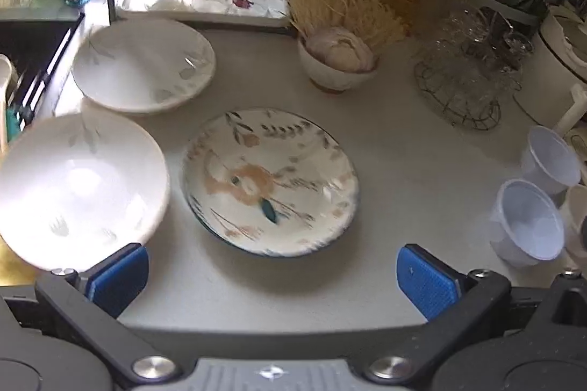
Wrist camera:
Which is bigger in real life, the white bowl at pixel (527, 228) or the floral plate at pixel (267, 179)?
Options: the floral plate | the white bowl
the floral plate
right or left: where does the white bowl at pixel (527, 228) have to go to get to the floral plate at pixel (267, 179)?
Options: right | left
left
